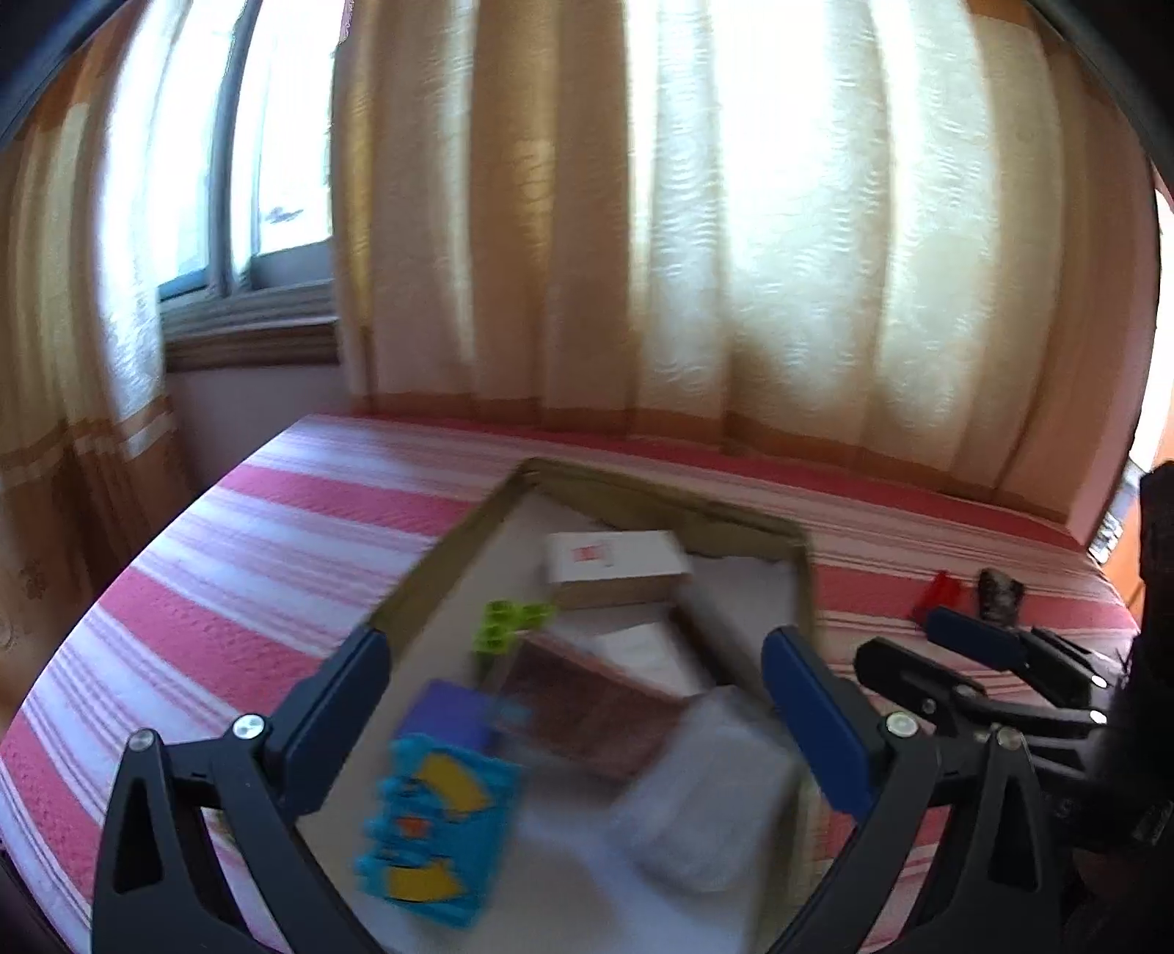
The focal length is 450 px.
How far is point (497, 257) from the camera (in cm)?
35.8
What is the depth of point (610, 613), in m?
0.246
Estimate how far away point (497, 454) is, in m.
0.417
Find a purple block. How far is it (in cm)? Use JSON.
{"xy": [450, 713], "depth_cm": 16.8}
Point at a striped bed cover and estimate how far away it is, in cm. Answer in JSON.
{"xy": [266, 571], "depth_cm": 25.7}
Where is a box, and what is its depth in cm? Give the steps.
Location: (637, 564)
Endpoints: (547, 571), (689, 568)
Size in the image = √((689 − 547)² + (571 − 568)²) = 142 px
Real size ≈ 8.1 cm
Distance from the camera = focal length × real size ÷ size in the image = 450 × 8.1 ÷ 142 = 25.7 cm
